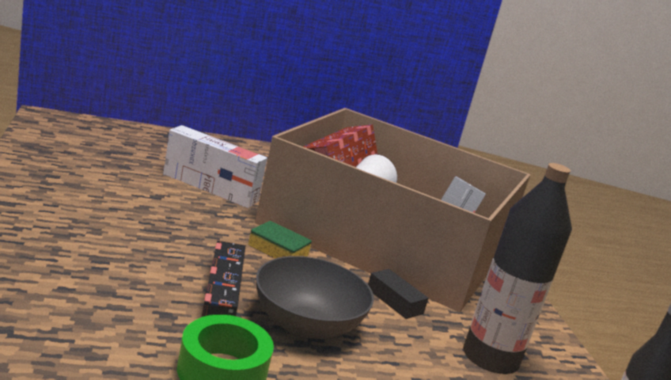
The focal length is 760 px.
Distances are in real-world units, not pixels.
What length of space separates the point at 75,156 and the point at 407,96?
764mm

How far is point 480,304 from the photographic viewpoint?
1.10 m

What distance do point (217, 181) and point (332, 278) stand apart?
37.9cm

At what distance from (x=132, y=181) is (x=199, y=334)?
1.797 feet

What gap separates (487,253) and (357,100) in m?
0.62

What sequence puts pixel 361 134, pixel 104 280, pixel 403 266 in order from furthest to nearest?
pixel 361 134 > pixel 403 266 > pixel 104 280

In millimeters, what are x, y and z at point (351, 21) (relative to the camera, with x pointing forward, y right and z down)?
(1694, 36, -377)

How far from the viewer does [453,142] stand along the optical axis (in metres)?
1.86

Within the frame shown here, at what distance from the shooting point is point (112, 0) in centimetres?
158.9

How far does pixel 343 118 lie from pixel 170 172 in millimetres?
367

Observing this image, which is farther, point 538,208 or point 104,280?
point 104,280

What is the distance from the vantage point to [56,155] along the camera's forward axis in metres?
1.45

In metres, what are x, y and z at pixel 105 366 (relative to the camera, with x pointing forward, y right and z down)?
(0.921, -0.280, 0.215)

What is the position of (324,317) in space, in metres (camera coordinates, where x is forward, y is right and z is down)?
(1.126, -0.016, 0.189)

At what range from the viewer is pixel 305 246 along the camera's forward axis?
1271 millimetres

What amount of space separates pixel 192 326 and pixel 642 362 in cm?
55.9

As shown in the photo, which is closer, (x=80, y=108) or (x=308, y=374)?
(x=308, y=374)

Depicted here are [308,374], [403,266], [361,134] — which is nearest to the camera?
[308,374]

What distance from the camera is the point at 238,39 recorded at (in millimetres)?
1668

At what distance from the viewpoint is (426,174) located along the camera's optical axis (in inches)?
59.85

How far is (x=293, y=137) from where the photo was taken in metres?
1.38

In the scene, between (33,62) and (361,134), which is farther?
(33,62)

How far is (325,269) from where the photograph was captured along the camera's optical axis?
1.17 metres
